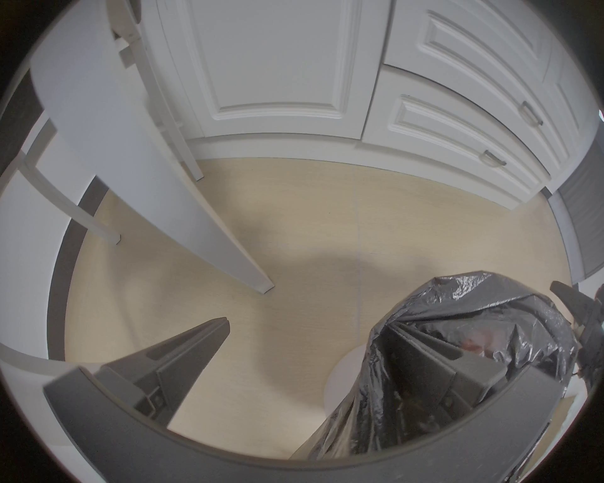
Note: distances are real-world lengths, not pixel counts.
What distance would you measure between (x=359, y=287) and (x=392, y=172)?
348 millimetres

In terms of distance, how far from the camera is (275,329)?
255mm

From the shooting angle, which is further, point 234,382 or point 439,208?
point 439,208

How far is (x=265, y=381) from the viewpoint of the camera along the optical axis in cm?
21.7

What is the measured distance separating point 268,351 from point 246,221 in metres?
0.258

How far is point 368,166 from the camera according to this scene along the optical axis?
0.415 metres

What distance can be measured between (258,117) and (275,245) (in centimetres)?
29.1

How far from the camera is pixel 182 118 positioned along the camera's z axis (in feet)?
0.951

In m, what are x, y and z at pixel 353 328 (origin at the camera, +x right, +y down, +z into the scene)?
(0.090, 0.151, 0.255)

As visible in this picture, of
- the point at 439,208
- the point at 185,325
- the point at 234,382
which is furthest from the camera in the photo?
the point at 439,208

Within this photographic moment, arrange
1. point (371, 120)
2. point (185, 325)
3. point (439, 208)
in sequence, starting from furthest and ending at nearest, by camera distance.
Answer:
point (439, 208)
point (371, 120)
point (185, 325)

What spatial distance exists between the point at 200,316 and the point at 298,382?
0.212 m

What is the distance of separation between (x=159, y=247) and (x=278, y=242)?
0.983 feet

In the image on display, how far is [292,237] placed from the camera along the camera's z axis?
0.327 meters

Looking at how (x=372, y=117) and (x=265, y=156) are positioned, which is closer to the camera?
(x=372, y=117)

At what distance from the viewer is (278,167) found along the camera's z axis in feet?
1.347

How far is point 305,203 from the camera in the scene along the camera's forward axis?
1.186 feet

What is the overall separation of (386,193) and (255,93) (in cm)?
38.0

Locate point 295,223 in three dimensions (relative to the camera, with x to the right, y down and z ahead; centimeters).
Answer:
(-1.2, -3.7, 34.0)

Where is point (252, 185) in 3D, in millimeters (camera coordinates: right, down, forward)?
(-123, -140, 386)

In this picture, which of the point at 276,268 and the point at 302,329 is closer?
the point at 302,329

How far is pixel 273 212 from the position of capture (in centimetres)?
35.3

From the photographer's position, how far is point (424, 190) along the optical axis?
38.6cm
